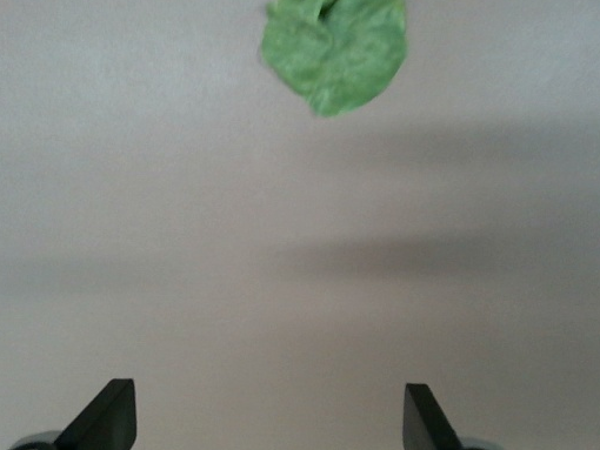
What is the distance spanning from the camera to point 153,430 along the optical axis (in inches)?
17.22

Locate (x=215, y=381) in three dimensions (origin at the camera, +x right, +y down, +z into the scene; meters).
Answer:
(-0.078, 0.146, 0.421)

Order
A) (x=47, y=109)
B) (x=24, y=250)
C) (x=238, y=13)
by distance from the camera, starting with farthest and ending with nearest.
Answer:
1. (x=24, y=250)
2. (x=47, y=109)
3. (x=238, y=13)

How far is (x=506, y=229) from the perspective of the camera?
1.231ft

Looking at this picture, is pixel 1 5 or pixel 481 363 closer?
pixel 1 5

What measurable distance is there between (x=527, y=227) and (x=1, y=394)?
0.504 m

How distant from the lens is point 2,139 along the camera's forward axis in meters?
0.367

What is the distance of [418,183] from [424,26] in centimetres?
11.8

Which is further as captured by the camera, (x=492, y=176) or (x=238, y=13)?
(x=492, y=176)

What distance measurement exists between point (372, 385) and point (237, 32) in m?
0.323

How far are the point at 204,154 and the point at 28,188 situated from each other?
0.152 metres

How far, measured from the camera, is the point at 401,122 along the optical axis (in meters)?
0.356

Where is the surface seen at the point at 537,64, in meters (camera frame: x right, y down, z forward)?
(0.178, -0.121, 0.341)

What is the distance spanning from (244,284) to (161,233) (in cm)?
8.2

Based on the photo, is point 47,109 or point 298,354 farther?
point 298,354

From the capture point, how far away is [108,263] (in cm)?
39.3

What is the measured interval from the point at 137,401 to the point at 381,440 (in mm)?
237

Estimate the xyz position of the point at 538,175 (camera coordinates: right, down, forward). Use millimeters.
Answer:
(190, -39, 363)

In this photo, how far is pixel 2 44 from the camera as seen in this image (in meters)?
0.348

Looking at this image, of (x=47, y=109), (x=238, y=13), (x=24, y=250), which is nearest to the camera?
(x=238, y=13)

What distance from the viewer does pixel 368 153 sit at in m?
0.362

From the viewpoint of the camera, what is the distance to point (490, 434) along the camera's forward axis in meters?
0.428

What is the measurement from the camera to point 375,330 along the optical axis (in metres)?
0.403
